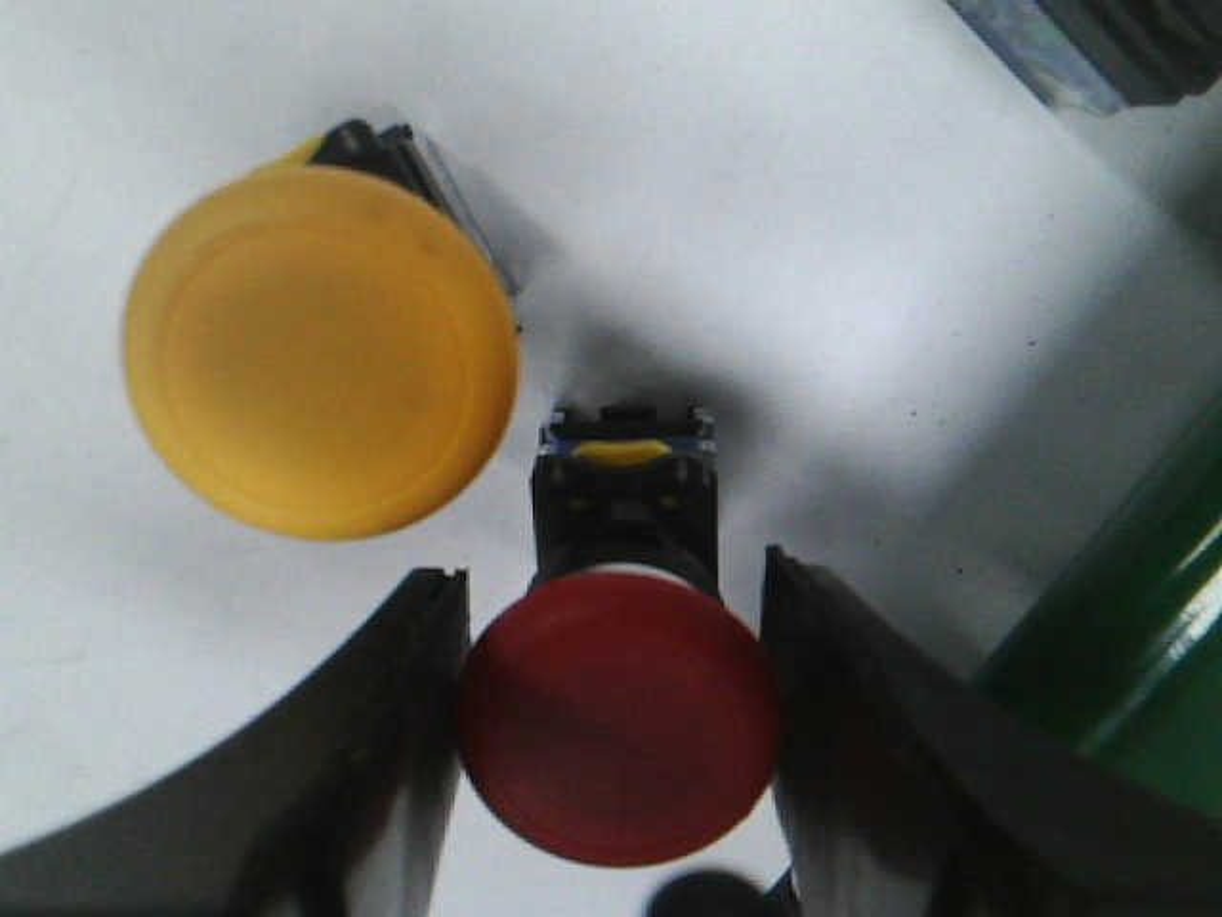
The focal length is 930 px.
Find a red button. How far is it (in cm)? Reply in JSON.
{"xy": [621, 725], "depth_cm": 10.4}
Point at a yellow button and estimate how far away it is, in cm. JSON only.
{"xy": [319, 339], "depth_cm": 9.1}
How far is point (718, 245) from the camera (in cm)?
17.1
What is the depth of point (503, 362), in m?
0.097
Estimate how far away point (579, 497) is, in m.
0.145
